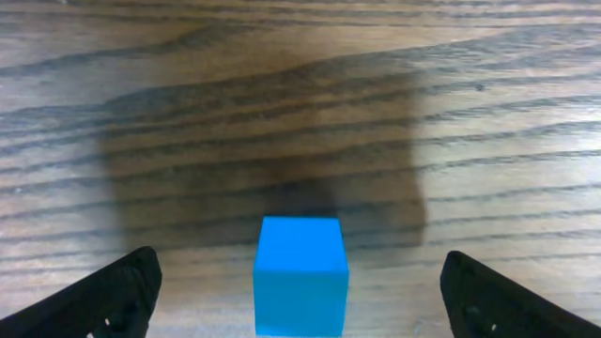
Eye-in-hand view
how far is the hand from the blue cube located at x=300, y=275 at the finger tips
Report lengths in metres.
0.018 meters
